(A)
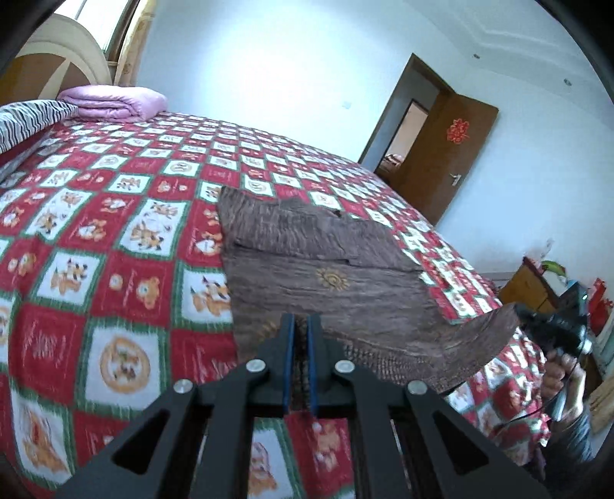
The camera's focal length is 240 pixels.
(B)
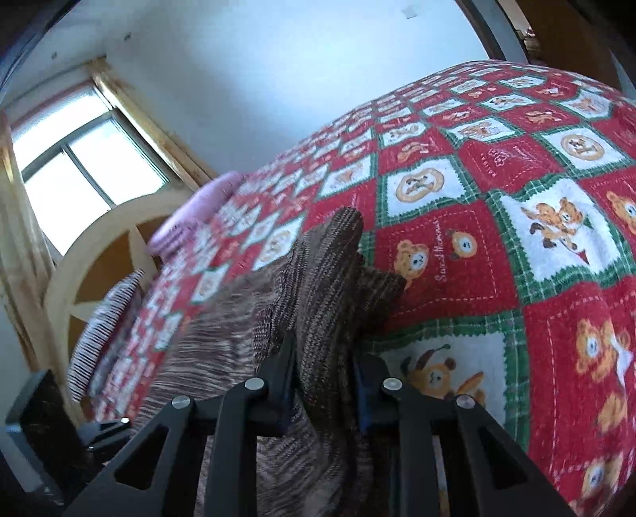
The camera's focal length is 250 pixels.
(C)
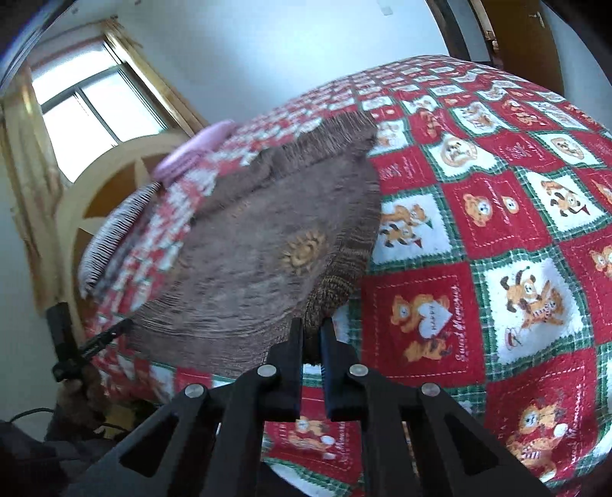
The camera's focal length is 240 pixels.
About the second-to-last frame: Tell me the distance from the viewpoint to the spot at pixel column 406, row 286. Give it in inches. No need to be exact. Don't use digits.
six inches

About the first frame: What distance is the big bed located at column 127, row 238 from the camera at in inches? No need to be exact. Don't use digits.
nine inches

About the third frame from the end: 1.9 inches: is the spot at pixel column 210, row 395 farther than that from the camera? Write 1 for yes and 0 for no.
1

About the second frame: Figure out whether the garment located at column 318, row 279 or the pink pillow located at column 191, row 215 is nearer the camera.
the garment

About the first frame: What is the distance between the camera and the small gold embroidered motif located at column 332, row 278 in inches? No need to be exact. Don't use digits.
thirteen inches

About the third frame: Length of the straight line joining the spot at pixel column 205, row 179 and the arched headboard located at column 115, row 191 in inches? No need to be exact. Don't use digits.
thirty-five inches

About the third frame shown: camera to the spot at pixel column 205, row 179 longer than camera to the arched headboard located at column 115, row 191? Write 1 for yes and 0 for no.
0

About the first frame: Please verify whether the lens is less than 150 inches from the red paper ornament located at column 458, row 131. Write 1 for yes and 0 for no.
1

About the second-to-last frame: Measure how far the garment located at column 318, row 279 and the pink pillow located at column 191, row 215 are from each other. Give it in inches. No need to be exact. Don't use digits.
thirty-nine inches

